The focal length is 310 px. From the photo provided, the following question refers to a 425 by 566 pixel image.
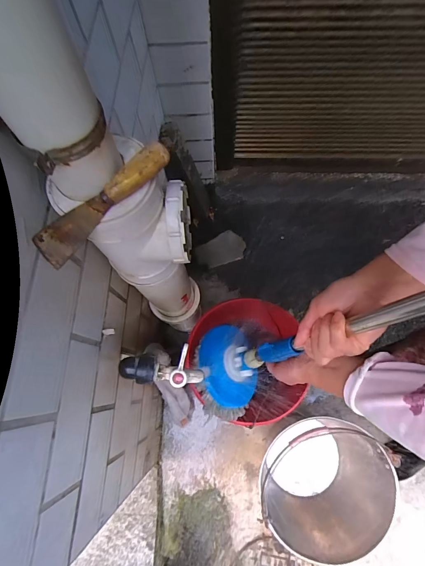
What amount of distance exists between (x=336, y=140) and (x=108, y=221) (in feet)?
3.693

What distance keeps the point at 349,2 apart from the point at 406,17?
0.148m

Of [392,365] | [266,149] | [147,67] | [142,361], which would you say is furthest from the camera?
[266,149]

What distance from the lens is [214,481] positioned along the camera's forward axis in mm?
1026

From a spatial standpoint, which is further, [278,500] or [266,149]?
[266,149]

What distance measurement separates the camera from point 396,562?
0.949m

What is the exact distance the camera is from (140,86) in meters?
0.773

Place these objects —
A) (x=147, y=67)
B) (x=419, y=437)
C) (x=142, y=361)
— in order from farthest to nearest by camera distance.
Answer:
1. (x=147, y=67)
2. (x=142, y=361)
3. (x=419, y=437)

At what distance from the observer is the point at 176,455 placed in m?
1.039

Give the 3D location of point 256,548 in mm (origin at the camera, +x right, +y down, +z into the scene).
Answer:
(143, 862, 988)

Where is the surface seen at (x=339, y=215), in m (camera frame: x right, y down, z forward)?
(0.519, -0.275, 1.245)

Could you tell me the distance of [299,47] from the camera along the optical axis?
836mm

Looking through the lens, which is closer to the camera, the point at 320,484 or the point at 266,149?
the point at 320,484

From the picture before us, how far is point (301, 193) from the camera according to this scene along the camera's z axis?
4.164ft

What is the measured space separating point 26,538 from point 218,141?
1198 mm

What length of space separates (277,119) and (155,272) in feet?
2.941

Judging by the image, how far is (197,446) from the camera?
105.1 cm

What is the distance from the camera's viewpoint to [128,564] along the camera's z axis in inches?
37.78

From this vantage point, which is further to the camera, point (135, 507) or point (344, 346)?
point (135, 507)

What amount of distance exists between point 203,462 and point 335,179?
120.2 cm

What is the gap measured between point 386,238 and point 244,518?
3.724 feet

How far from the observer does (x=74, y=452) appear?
43.9 cm

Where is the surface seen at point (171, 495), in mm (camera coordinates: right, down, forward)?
(-135, 707, 1016)
